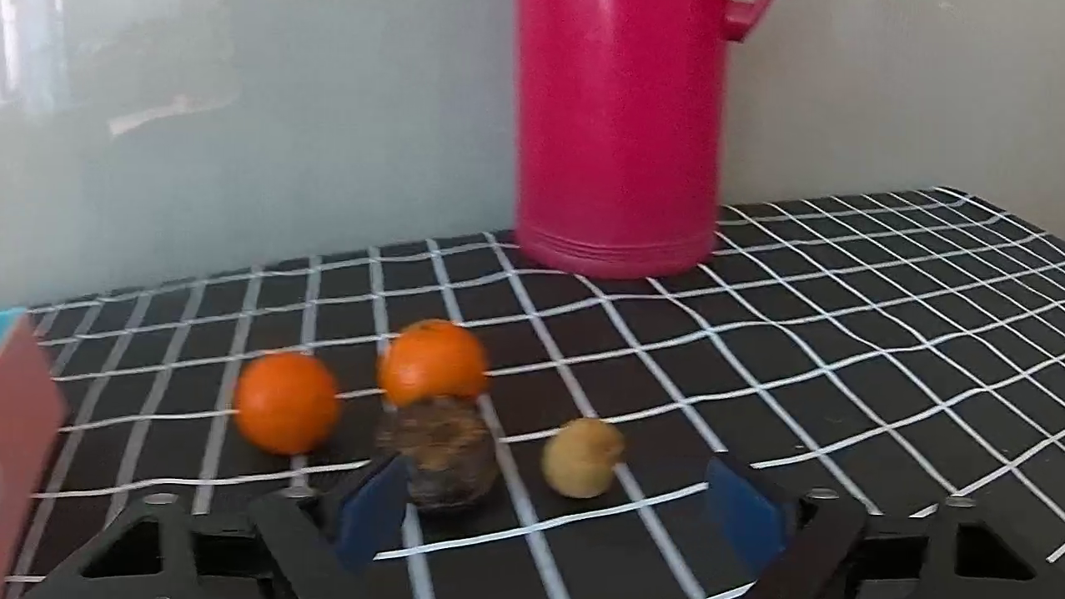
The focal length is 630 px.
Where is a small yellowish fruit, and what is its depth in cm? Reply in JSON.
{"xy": [580, 456], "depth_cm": 19.7}
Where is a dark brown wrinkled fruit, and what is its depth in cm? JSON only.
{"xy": [446, 457], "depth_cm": 19.4}
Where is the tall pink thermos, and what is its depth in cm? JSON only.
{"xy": [621, 11], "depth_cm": 30.4}
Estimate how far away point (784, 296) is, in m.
0.342
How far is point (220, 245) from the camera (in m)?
0.397
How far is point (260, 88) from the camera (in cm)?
36.3
